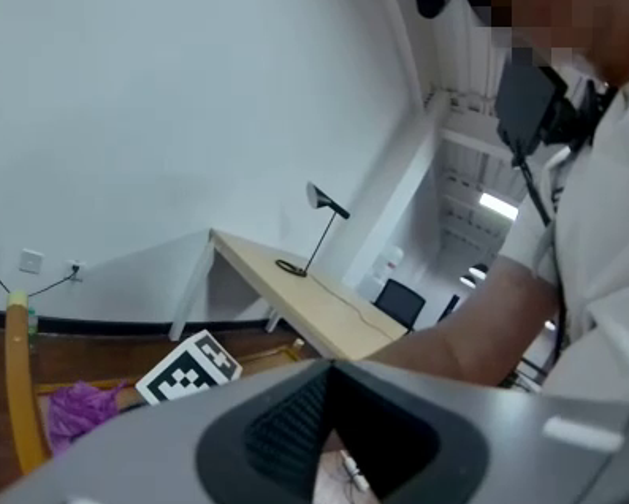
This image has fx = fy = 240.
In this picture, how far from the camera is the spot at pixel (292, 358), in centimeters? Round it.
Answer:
69 cm
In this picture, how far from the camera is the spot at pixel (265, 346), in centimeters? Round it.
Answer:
181 cm
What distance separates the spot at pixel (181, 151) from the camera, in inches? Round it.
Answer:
35 in
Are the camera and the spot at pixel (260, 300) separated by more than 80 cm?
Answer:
yes
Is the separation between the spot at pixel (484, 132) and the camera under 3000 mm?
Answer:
yes
